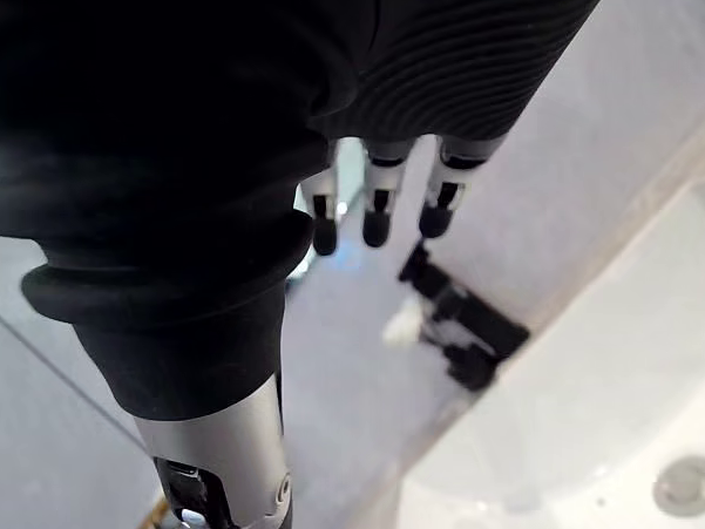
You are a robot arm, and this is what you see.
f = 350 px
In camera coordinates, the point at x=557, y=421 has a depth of 35.9 cm.
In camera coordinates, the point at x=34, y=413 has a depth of 68.5 cm.
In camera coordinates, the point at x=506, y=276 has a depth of 46.8 cm.
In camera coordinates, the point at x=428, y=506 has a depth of 39.3 cm.
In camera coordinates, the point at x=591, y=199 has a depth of 43.9 cm.
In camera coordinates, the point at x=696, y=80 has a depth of 40.3 cm.
